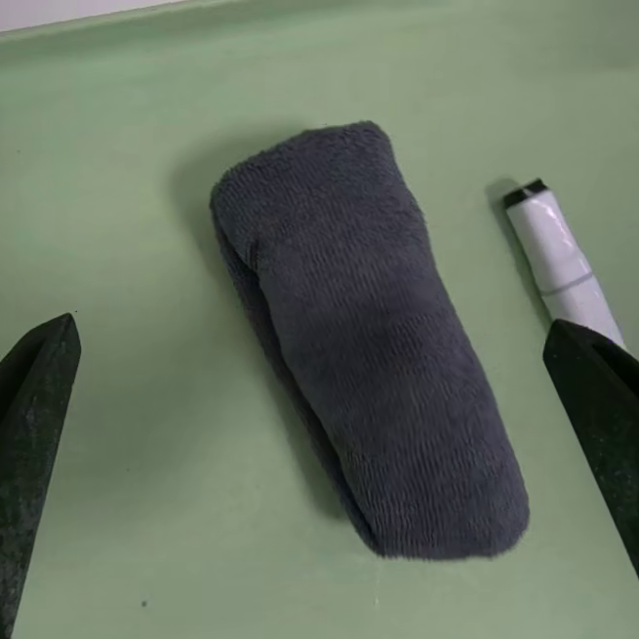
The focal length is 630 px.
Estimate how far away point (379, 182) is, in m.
0.167
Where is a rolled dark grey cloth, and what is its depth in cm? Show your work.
Pixel: (372, 352)
Edge pixels: (285, 141), (452, 559)
Span in pixels = sqrt((452 - 285)^2 + (559 - 141)^2) = 450 px
Actual span ≈ 12.1 cm
Depth = focal length * actual span / span in pixels = 630 * 12.1 / 450 = 16.9 cm
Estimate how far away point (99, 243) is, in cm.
20.0
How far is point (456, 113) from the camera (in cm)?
21.8
